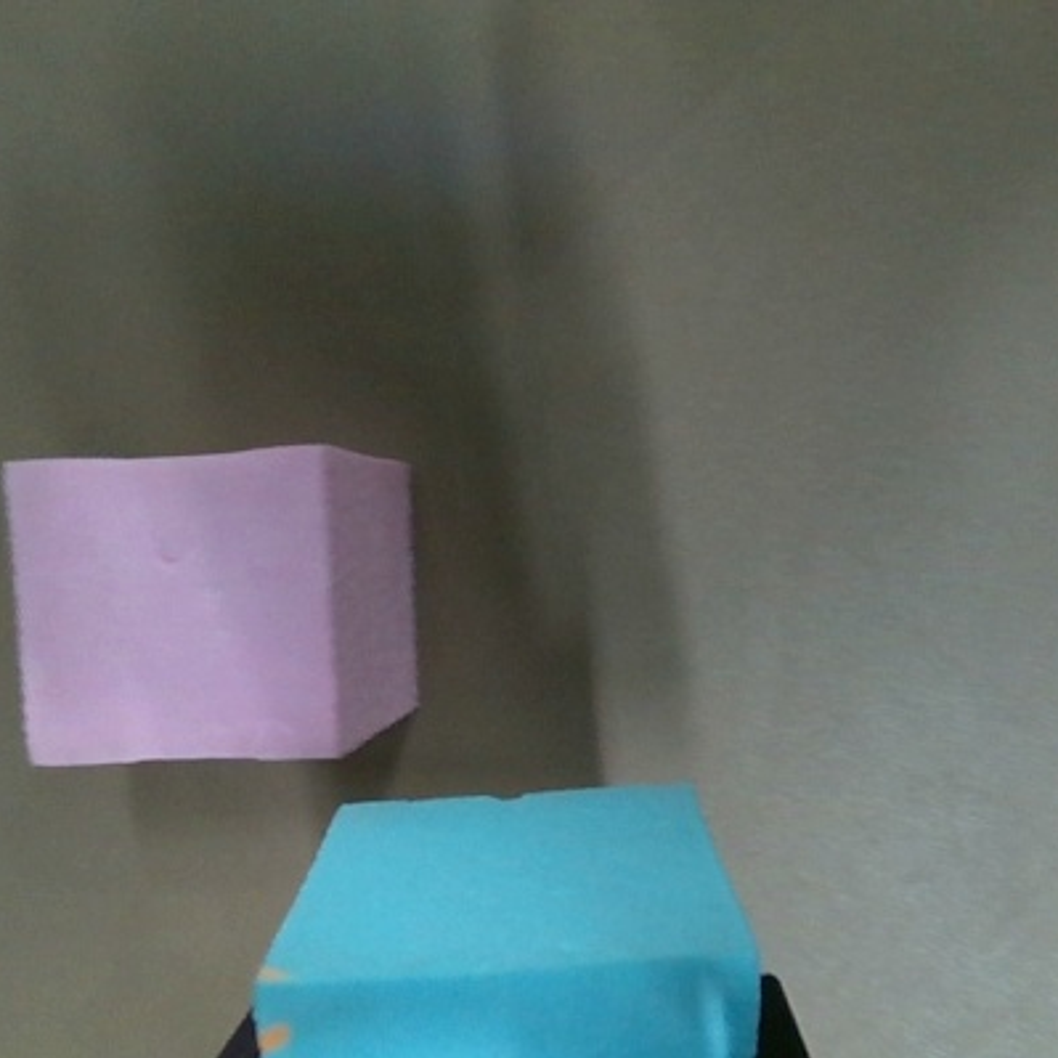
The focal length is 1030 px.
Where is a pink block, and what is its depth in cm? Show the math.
Location: (208, 605)
Edges: (205, 453), (221, 760)
Size in pixels = √((221 − 205)² + (760 − 453)²) = 307 px
Actual size ≈ 5.6 cm
Distance = focal length × actual size ÷ size in pixels = 1030 × 5.6 ÷ 307 = 18.8 cm
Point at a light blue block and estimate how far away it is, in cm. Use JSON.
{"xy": [507, 1019], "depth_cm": 11.7}
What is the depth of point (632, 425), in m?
0.239
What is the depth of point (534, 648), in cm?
24.6
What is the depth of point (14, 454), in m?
0.248
